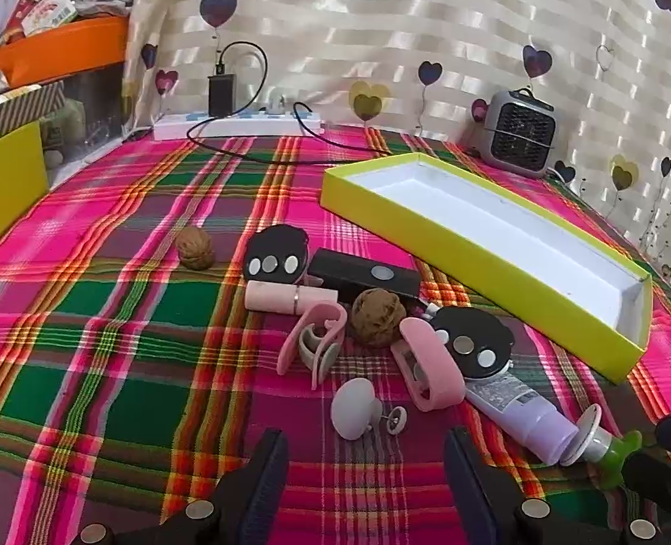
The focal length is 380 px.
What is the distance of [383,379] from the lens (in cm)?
18.0

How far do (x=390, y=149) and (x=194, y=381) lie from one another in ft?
1.536

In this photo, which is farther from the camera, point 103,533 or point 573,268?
point 573,268

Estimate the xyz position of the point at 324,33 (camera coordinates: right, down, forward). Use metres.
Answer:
(-0.026, -0.398, 0.535)

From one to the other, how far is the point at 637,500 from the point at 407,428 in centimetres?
13.3

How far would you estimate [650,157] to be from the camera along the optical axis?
0.551 m

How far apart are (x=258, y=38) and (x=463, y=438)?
2.122 feet

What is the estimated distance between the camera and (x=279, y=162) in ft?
1.391

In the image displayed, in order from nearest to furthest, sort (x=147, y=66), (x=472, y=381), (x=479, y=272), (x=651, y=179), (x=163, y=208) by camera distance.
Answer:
(x=472, y=381) → (x=479, y=272) → (x=163, y=208) → (x=147, y=66) → (x=651, y=179)

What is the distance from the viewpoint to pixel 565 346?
0.693 feet

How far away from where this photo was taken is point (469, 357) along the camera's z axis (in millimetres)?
174

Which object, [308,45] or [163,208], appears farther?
[308,45]

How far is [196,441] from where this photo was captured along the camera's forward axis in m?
0.141

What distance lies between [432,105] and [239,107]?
0.327 metres

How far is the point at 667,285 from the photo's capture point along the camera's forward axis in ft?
1.106

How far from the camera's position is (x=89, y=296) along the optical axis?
21.1 cm

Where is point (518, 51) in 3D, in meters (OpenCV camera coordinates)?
(0.308, -0.415, 0.535)

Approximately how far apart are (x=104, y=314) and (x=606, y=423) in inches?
12.07

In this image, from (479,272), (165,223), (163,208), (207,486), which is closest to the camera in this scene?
(207,486)

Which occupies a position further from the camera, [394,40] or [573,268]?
[394,40]

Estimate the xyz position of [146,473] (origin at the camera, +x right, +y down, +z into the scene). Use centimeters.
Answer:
(-8.0, 7.8, 12.5)

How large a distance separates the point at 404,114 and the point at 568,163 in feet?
1.105

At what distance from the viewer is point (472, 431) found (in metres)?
0.156
